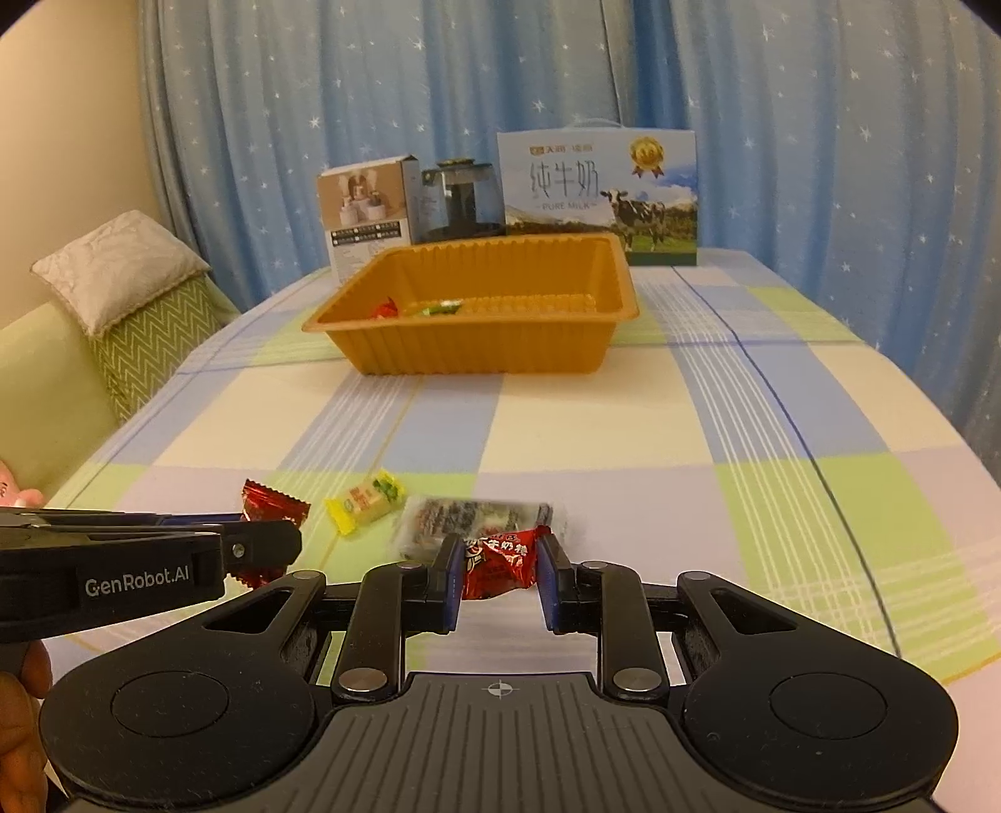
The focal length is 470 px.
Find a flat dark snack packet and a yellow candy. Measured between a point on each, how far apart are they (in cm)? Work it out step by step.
Flat dark snack packet: pixel (476, 520), depth ≈ 22.6 cm
Yellow candy: pixel (366, 501), depth ≈ 25.9 cm
Offset in the image plane ≈ 6.5 cm
Depth offset = 25.9 − 22.6 = 3.3 cm
Distance = √(offset in the image plane² + depth offset²) = √(6.5² + 3.3²) = 7.3 cm
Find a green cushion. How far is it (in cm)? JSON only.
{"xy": [151, 313], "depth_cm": 97.6}
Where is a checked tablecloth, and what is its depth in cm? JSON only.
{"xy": [625, 432], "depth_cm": 31.0}
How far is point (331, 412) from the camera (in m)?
0.370
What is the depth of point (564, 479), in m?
0.278
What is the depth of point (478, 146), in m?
0.829
